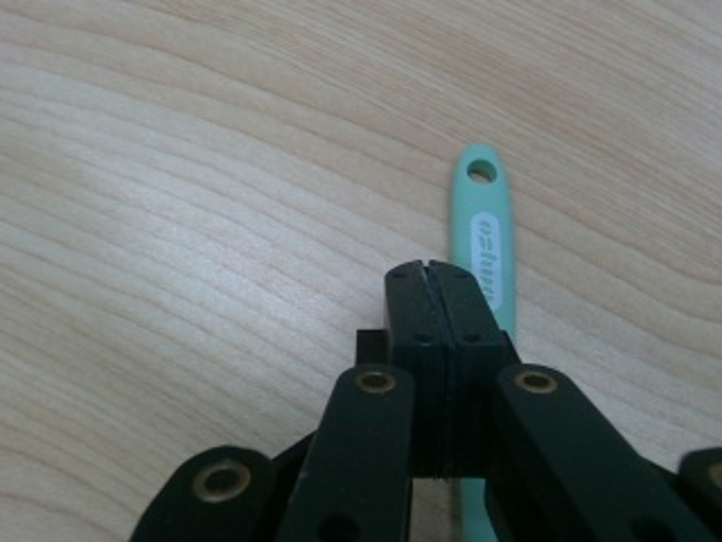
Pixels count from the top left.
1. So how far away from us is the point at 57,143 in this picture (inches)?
5.0 in
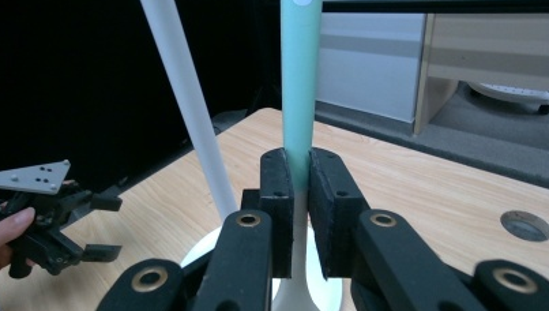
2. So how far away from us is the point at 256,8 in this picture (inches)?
49.4 in
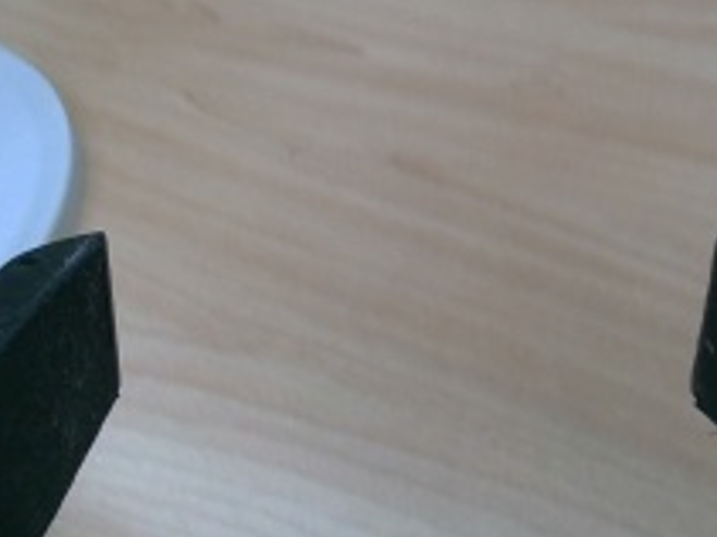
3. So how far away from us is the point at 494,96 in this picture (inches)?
10.9 in
